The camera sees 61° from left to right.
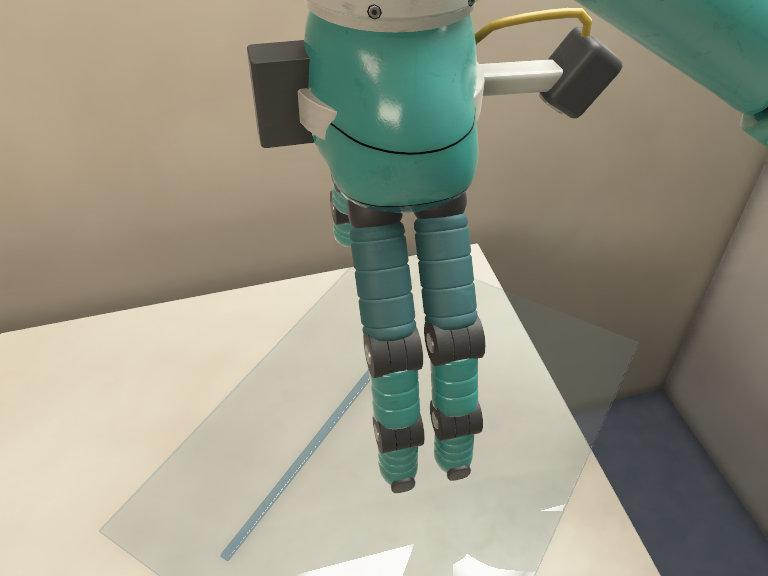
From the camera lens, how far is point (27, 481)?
64.3 cm

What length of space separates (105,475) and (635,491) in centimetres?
111.0

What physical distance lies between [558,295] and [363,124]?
107.3 cm

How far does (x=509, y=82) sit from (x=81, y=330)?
27.68 inches

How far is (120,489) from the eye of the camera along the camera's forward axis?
2.080 feet

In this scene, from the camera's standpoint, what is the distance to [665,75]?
0.931 meters

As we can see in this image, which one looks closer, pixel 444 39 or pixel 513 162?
pixel 444 39

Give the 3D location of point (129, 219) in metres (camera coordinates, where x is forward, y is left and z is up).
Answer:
(0.874, 0.342, 0.092)

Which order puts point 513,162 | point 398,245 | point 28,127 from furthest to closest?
point 513,162 > point 28,127 > point 398,245

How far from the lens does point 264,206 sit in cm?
91.4

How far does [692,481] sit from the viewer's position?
1.382 metres

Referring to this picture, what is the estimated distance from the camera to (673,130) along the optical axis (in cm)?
100.6

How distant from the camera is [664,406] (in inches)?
59.78

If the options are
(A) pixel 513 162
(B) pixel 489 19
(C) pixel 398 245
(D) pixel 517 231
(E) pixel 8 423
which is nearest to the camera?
(C) pixel 398 245

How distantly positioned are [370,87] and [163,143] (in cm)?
68.9

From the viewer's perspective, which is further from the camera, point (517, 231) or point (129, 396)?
point (517, 231)

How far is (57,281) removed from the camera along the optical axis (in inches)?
35.96

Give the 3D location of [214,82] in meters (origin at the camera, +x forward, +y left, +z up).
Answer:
(0.775, 0.202, 0.245)

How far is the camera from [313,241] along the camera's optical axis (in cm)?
97.9

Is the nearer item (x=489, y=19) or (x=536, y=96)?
(x=489, y=19)

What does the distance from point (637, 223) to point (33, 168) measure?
933 mm

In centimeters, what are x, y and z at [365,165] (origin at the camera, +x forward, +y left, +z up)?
(19.9, 0.6, 3.8)

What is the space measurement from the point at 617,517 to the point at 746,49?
0.411m
